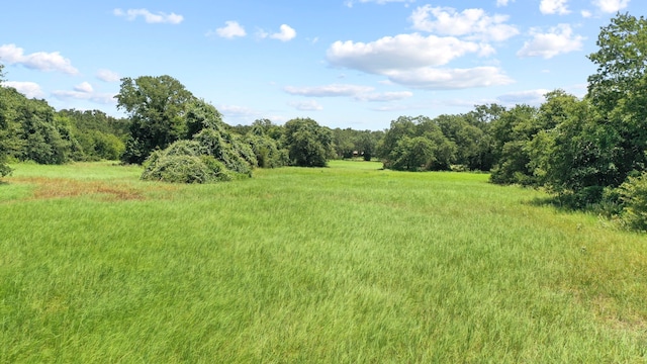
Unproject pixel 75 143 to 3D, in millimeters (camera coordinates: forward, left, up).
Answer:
(65812, 45140, 7079)

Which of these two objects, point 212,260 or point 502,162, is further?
point 502,162

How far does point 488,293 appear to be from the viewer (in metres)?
7.22

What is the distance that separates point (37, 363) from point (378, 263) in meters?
6.73

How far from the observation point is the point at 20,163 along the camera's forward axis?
49.0 meters

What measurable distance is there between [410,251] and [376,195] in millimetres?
13869

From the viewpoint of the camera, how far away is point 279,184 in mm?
30031

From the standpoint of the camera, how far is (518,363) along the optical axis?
4797mm

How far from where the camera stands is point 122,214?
13.3 m

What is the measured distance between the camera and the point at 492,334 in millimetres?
5504

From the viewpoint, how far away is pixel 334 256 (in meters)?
9.45

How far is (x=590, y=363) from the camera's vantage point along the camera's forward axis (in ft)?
15.8

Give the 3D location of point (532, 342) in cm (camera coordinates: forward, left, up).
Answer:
(531, -306, -235)

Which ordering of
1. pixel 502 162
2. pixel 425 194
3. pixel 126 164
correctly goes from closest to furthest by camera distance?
pixel 425 194 → pixel 502 162 → pixel 126 164

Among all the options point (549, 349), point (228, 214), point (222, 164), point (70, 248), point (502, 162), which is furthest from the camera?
point (502, 162)

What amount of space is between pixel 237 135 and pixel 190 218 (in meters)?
32.7

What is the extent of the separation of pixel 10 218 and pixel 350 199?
15623 mm

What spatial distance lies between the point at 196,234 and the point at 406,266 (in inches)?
246

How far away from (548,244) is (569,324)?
20.2ft

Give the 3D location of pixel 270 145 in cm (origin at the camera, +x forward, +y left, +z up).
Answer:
(6328, 928, 645)

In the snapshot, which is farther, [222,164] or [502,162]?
[502,162]

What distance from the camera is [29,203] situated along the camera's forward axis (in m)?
14.8

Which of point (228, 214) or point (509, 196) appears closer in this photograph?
point (228, 214)
